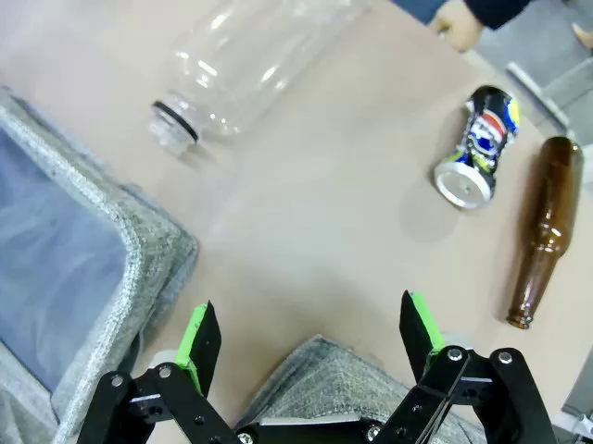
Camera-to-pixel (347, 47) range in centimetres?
27.1 centimetres.
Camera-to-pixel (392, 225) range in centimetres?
26.0 centimetres.
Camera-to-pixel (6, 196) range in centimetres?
21.7 centimetres.
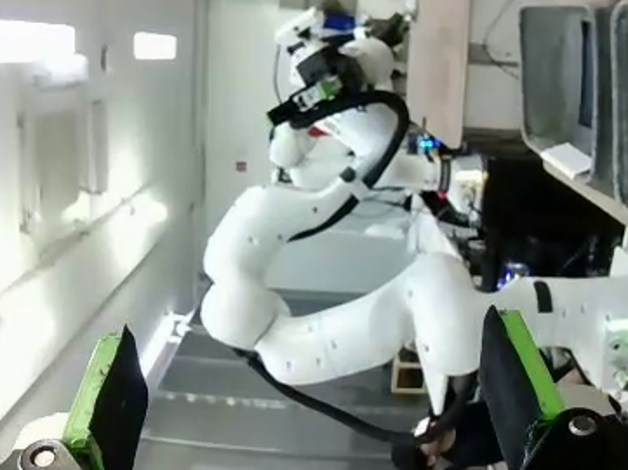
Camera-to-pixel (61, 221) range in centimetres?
304.0 centimetres.
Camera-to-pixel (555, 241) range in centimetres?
226.9 centimetres.
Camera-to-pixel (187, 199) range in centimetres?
514.9 centimetres.
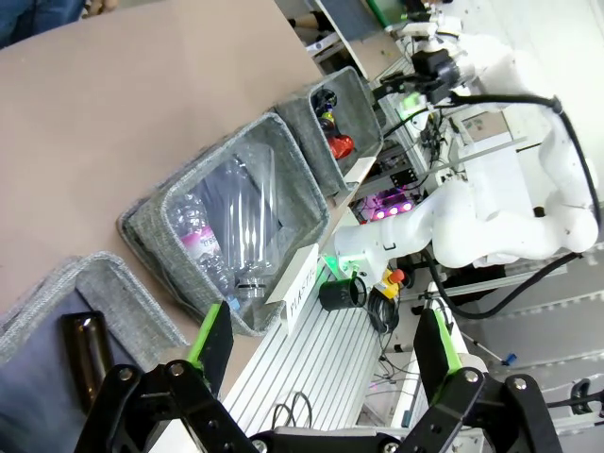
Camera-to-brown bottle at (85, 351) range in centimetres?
29.7 centimetres.
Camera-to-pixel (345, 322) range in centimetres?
95.9 centimetres.
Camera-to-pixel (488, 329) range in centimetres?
263.3 centimetres.
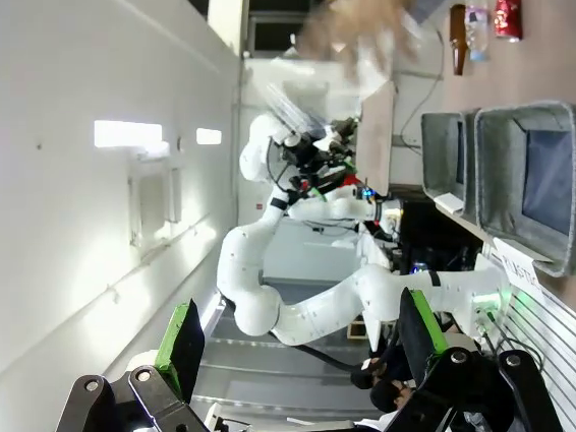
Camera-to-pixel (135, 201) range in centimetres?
271.6 centimetres.
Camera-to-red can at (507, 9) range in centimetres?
54.5 centimetres.
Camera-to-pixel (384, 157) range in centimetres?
196.9 centimetres.
